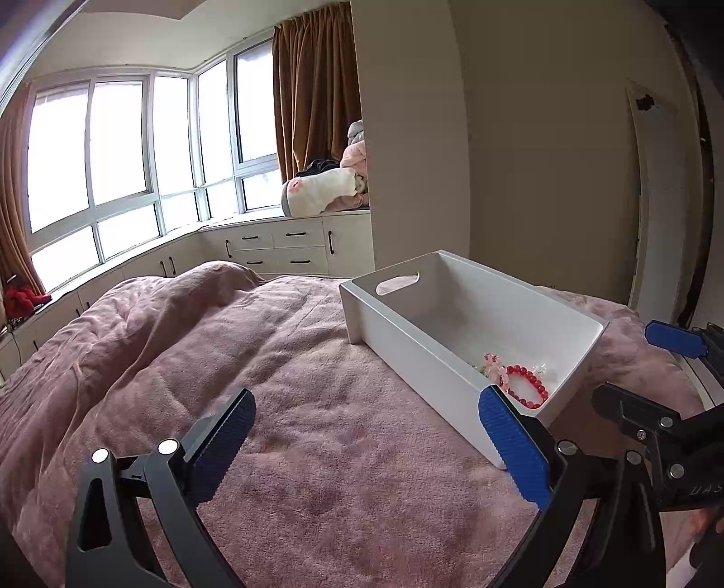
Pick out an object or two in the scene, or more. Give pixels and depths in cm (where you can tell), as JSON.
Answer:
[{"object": "door", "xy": [656, 204]}, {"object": "red bead bracelet", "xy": [527, 385]}, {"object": "pink blanket", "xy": [272, 362], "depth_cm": 38.5}]

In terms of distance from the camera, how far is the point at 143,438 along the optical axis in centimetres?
23.9

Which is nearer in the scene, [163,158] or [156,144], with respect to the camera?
[156,144]

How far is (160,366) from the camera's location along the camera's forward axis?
1.155ft

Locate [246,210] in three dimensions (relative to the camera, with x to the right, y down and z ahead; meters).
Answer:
(-1.093, -0.937, 2.284)

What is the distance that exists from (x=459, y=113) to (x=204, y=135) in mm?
2537

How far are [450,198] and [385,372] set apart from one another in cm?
79.3

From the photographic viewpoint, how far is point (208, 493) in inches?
2.49

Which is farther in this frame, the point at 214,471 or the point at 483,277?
the point at 483,277

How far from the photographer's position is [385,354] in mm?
354

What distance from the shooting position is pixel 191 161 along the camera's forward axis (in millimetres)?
2092

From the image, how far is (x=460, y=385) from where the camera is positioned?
21.4 centimetres

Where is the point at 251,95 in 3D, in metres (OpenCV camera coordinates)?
(-0.976, -1.867, 1.700)

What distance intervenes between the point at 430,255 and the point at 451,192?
0.616 metres

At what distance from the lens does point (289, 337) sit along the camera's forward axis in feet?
1.394

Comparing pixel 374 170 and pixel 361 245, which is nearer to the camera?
pixel 374 170

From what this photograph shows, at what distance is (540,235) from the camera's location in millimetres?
926

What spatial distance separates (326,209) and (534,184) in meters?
1.028
